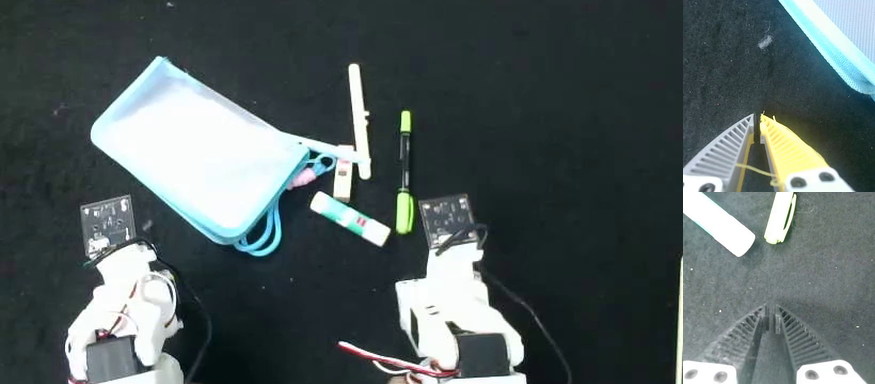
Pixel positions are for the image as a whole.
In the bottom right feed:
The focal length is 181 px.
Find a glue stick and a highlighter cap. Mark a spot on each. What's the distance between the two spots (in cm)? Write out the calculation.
Glue stick: pixel (707, 222), depth ≈ 13.6 cm
Highlighter cap: pixel (780, 218), depth ≈ 14.2 cm
Difference across the image ≈ 5.4 cm
Depth difference = 14.2 - 13.6 = 0.6 cm
Total distance = √(difference across the image² + depth difference²) = √(5.4² + 0.6²) = 5.4 cm
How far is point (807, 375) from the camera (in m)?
0.07
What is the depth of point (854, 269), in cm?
14.8
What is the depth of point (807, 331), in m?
0.10
